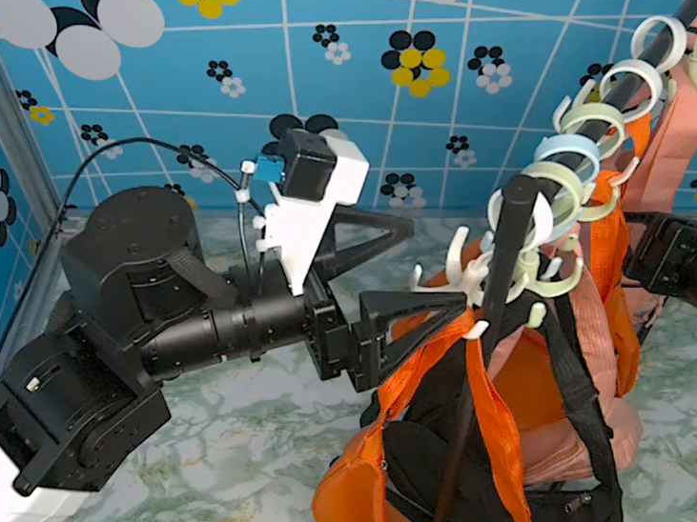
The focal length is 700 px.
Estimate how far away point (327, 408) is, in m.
0.986
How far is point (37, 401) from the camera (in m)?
0.392
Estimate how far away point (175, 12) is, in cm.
98.5
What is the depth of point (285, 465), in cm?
94.0
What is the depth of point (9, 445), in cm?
39.2
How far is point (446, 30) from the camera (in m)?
1.015
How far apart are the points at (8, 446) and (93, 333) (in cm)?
7.6
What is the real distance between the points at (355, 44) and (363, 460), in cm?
62.3
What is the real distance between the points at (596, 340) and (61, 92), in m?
0.868
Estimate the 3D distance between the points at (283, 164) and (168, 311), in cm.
10.5
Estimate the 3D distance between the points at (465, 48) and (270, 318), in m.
0.739
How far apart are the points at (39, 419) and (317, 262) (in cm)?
18.4
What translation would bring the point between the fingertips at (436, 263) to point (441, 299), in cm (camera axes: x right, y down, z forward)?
-0.3, 2.3, -4.9
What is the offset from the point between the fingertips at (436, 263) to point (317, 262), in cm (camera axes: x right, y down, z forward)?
-8.0, 0.0, -3.6
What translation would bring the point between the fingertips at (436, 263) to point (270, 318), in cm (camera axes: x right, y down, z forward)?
-10.8, 3.5, -4.9
